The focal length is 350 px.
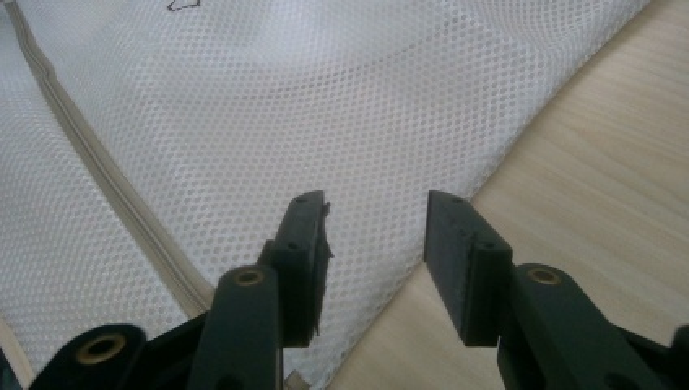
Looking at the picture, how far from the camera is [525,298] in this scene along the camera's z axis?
0.211 feet

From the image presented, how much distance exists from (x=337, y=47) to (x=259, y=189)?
0.11 meters

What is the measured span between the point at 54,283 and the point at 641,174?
0.30m

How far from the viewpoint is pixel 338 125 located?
0.678ft

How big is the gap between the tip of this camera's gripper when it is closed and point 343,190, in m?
0.07

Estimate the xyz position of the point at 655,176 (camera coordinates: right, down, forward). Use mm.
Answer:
(152, -10, 170)

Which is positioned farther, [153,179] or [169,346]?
[153,179]

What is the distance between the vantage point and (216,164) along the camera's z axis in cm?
20.1

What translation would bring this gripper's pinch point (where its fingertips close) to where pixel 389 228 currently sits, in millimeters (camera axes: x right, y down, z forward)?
(13, 7, 59)

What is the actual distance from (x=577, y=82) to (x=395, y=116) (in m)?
0.11

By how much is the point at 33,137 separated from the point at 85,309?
134 millimetres

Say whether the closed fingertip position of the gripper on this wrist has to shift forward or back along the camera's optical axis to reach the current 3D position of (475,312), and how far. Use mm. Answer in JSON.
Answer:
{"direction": "back", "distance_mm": 36}

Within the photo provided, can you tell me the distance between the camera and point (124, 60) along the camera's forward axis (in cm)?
24.5

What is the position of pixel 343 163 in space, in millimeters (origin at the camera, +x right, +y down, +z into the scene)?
(0, -18, 192)

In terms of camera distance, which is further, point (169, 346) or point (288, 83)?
point (288, 83)

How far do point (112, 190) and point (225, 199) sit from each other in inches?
2.73

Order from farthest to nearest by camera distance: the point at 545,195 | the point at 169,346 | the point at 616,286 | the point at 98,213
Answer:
1. the point at 98,213
2. the point at 545,195
3. the point at 616,286
4. the point at 169,346

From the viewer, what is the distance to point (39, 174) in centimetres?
21.2

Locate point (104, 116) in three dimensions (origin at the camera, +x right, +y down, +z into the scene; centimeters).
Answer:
(-15.4, -5.2, 22.7)

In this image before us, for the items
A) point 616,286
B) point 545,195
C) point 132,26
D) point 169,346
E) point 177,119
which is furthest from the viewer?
point 132,26

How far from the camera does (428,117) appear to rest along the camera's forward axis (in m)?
0.20

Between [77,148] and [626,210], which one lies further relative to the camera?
[77,148]

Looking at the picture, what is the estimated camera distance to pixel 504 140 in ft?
0.60

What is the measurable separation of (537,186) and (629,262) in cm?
5.0

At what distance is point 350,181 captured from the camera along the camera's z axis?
0.610 feet

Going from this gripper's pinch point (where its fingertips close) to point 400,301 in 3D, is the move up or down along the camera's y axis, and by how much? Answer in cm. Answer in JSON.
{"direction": "down", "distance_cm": 4.0}

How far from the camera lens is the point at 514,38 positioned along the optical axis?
0.678 ft
